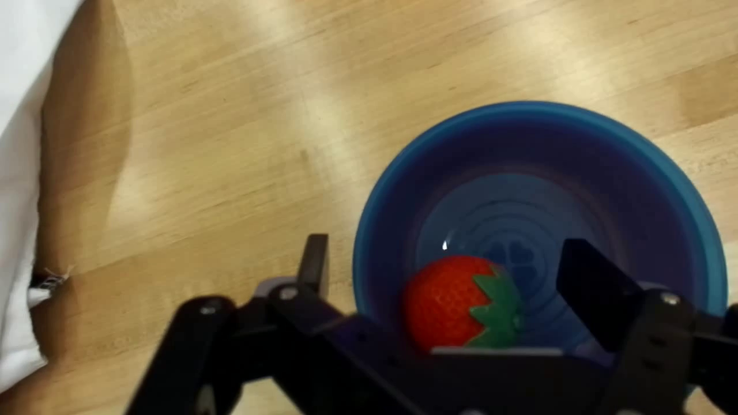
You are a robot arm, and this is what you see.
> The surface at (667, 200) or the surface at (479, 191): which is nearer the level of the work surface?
the surface at (479, 191)
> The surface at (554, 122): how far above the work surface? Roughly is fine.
8 centimeters
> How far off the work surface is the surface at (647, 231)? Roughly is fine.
7 centimeters
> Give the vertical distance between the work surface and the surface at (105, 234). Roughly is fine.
0 centimeters
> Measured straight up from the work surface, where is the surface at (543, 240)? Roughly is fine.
5 centimeters
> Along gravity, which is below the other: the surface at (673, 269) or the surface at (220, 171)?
the surface at (220, 171)
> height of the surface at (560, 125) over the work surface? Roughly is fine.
8 centimeters
